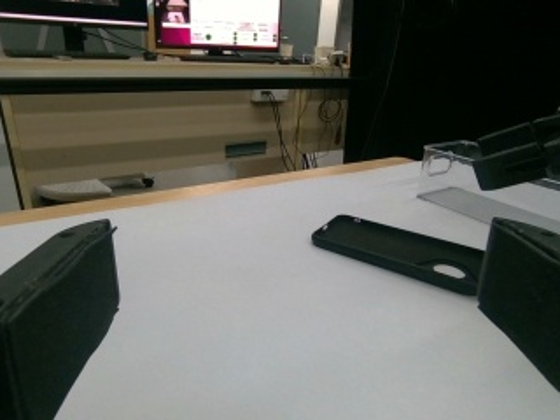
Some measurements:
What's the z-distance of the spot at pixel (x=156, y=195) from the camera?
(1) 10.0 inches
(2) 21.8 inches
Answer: 2
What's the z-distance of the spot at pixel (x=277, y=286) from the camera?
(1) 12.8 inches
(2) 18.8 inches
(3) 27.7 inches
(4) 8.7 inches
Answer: 1
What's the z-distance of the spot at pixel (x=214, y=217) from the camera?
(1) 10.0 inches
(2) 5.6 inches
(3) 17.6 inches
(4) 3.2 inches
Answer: 3
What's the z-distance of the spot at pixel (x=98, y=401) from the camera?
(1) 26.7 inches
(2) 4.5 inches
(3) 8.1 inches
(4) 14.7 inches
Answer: 3
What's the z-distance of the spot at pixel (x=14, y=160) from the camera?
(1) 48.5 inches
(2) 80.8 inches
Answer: 1
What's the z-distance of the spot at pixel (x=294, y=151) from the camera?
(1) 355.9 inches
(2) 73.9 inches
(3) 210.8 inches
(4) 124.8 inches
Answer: 2
